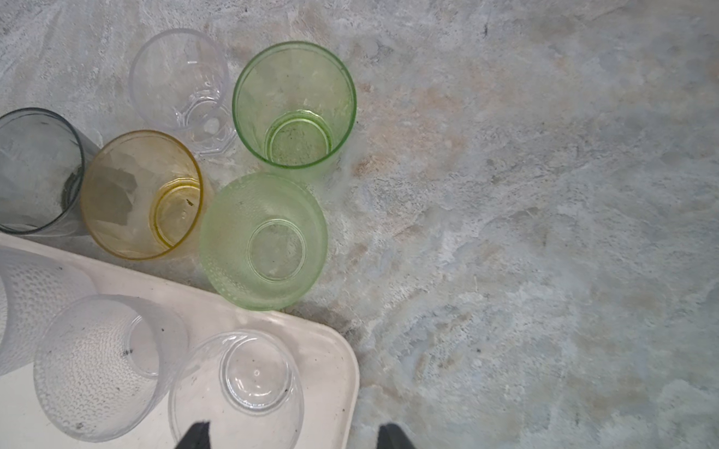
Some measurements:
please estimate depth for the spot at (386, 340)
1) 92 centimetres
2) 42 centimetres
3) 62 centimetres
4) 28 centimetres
4)
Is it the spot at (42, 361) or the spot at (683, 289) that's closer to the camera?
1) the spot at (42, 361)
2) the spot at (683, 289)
1)
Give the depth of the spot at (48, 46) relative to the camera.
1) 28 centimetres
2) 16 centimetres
1)
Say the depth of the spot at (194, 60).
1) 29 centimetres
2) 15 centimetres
1)
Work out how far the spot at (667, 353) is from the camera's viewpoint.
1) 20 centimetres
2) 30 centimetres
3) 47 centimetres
2)
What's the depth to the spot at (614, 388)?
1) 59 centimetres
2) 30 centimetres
2)
